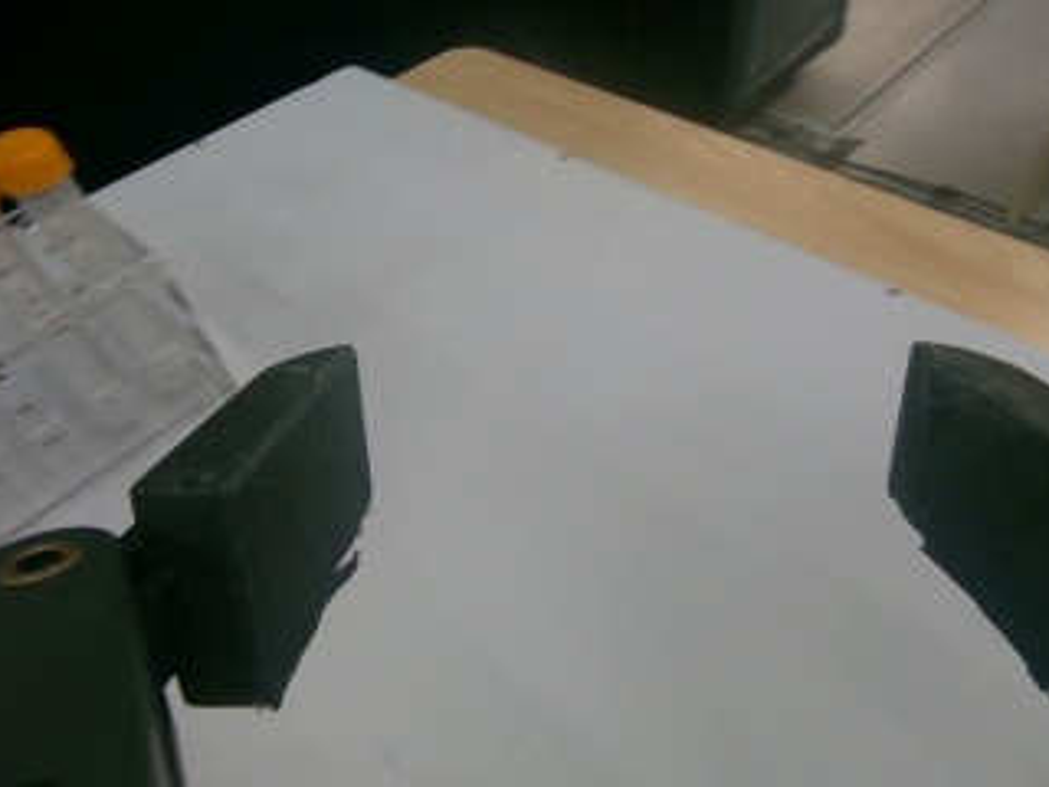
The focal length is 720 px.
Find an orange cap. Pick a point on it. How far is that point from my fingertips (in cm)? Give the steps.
Where the fingertips would meet: pixel (636, 435), depth ≈ 11.2 cm
Orange cap: pixel (21, 155), depth ≈ 21.3 cm
Ahead = object depth - fingertip depth = 21.3 - 11.2 = 10.1 cm
Right of the fingertips ≈ -17.7 cm
Down from the fingertips ≈ -7.8 cm
Distance = √(ahead² + right² + down²) = √(10.1² + (-17.7)² + (-7.8)²) = 21.8 cm
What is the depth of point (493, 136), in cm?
43.6
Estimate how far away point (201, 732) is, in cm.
21.8
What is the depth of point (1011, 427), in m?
0.079
